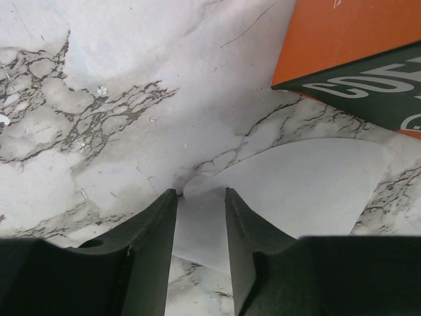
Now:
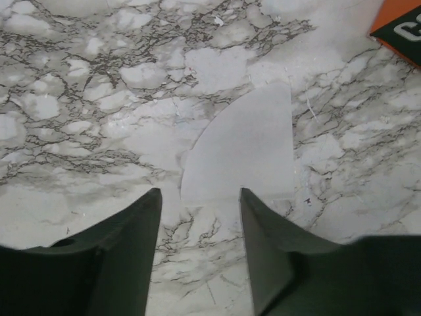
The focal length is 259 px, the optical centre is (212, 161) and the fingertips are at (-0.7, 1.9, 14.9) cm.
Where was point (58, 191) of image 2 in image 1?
out of view
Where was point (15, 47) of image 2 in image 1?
out of view
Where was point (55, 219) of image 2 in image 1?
out of view
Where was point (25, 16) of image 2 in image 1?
out of view
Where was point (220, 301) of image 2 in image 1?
out of view
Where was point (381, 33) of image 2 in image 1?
[291, 87]
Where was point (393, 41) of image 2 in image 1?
[316, 94]
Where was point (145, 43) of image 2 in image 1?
out of view
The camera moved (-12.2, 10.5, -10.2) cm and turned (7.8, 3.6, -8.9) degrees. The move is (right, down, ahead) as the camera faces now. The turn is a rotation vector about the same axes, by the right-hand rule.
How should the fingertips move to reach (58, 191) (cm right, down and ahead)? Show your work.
In image 1: out of view, so can't triangulate
Depth by eye: about 24.0 cm
Right of the camera = (x - centre x) * depth / focal length = (58 - 212) * 24.0 / 259 = -14.3 cm
Down from the camera = (y - centre y) * depth / focal length = (191 - 161) * 24.0 / 259 = 2.8 cm
Offset = (right, down, depth) - fingertips = (-14.3, 2.8, 24.0) - (-0.7, 1.9, 14.9) = (-13.6, 0.9, 9.1) cm
Between the fingers? no
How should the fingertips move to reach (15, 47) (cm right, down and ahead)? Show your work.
In image 1: out of view, so can't triangulate
Depth by eye: about 21.8 cm
Right of the camera: about -16.9 cm
Down from the camera: about -9.7 cm
Offset = (right, down, depth) - fingertips = (-16.9, -9.7, 21.8) - (-0.7, 1.9, 14.9) = (-16.2, -11.6, 6.9) cm
Between the fingers? no
